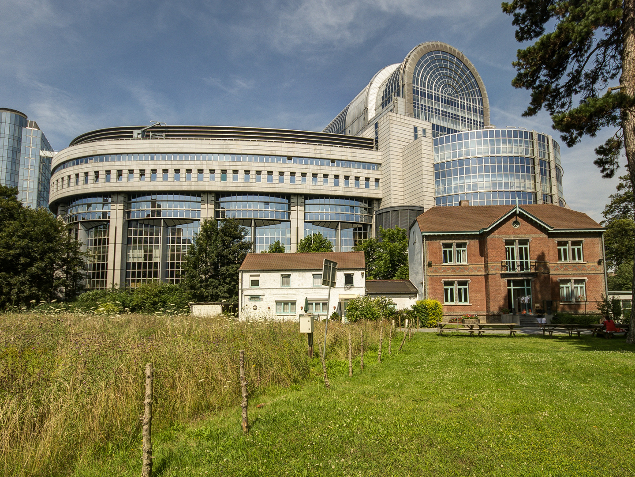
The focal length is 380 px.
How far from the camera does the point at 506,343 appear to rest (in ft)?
58.2

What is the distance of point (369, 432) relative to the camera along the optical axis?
6.42 meters

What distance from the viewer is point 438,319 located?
28.7m

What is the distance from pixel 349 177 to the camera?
64266mm

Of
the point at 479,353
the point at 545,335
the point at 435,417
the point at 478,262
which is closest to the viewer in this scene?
the point at 435,417

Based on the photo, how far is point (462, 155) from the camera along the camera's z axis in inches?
2263

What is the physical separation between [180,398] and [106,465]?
7.11 feet

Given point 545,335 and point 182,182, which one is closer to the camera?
point 545,335

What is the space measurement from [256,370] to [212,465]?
13.3 ft

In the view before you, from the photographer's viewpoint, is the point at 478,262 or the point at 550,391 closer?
the point at 550,391

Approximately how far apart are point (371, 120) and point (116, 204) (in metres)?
47.1

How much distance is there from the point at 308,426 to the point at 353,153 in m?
61.5

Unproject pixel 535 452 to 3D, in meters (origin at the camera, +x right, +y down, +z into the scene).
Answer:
(3.19, 3.12, 5.40)

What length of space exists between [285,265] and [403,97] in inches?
1887

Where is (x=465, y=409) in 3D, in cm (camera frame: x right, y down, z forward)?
(294, 336, 740)

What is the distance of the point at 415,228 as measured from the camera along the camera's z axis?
3668 cm

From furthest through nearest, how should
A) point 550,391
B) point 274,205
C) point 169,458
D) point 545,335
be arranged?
point 274,205
point 545,335
point 550,391
point 169,458

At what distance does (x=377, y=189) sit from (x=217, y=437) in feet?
201

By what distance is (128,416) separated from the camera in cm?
676

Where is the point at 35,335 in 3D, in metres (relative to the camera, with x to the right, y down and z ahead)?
(-6.79, 2.33, 9.83)

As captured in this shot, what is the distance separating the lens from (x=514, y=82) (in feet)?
57.8

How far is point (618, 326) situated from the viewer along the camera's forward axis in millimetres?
21742

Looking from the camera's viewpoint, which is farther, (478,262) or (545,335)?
(478,262)
